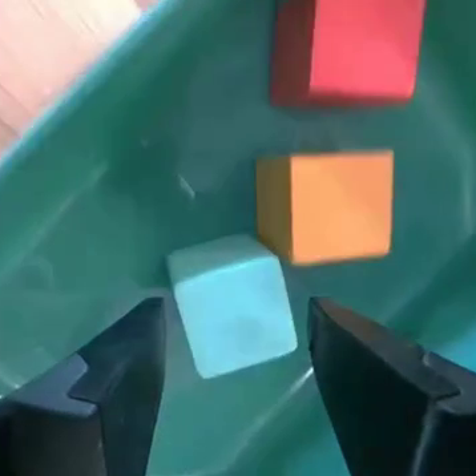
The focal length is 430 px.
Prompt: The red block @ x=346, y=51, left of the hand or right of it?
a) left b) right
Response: b

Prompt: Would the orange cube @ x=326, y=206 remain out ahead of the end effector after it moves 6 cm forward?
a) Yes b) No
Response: b

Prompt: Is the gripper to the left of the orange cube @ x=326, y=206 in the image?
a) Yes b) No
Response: a

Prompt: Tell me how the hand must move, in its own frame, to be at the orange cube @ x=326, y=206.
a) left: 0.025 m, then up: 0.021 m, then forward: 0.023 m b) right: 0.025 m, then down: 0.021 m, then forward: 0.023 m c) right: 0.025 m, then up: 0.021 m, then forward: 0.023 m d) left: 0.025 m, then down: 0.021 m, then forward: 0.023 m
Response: c

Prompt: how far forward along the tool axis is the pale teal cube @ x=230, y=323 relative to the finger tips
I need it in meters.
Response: 0.008 m

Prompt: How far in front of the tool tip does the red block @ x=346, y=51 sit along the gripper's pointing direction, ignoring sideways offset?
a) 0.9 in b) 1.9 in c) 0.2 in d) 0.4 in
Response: a

